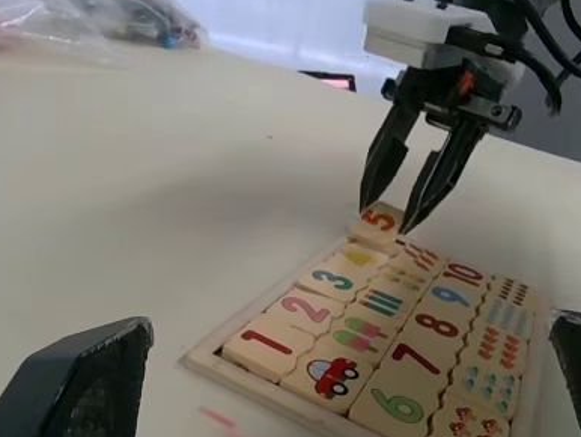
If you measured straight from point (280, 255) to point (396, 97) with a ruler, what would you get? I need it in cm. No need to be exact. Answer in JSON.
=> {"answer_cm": 12}
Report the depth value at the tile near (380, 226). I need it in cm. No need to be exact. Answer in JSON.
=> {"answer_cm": 37}
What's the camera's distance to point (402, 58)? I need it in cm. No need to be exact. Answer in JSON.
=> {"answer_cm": 31}
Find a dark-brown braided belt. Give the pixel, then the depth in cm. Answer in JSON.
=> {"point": null, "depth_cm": null}
